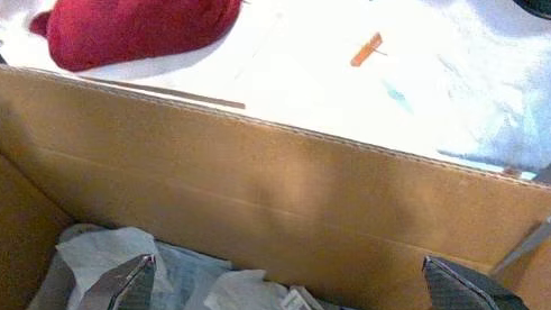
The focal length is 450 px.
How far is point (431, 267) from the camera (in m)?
0.112
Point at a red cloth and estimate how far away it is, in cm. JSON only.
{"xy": [134, 2], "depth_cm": 75.6}
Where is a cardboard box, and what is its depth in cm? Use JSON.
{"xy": [11, 154], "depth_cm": 40.0}
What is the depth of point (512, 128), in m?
0.475
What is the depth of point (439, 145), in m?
0.589
